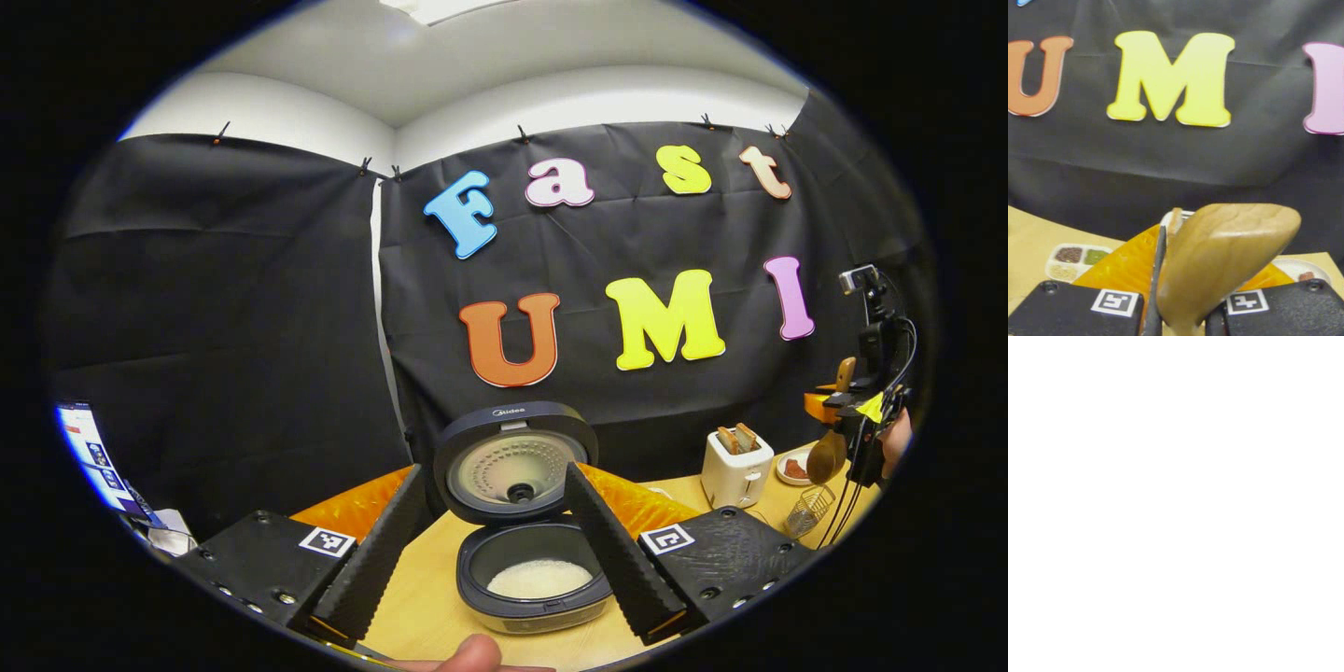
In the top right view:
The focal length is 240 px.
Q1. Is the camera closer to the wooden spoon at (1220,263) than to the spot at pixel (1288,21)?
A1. Yes.

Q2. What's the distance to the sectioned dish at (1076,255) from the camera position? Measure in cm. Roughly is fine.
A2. 52 centimetres.

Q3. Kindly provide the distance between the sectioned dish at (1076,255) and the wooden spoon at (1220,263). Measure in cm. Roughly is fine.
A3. 57 centimetres.

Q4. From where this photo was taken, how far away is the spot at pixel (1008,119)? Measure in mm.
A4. 651 millimetres.

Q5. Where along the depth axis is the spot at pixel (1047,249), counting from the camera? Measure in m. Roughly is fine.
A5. 0.52 metres.

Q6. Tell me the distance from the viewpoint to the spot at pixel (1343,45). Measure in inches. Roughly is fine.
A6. 20 inches.

